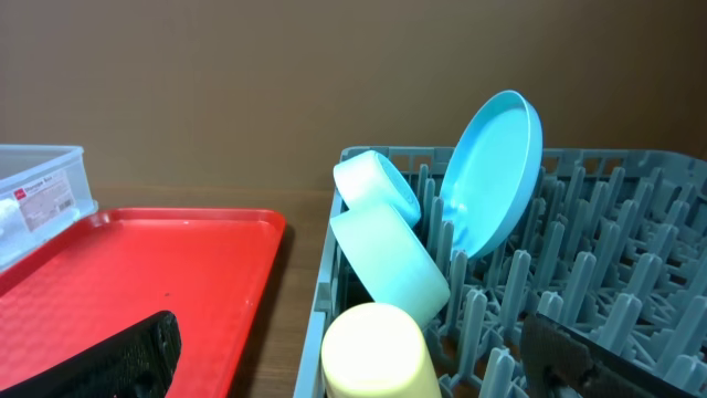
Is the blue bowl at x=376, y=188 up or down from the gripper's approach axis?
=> down
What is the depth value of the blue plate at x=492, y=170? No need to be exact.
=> 41 cm
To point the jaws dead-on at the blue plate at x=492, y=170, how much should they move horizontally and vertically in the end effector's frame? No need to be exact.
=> 16 cm to the right and 7 cm down
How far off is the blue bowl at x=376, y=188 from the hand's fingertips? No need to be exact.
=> 27 cm
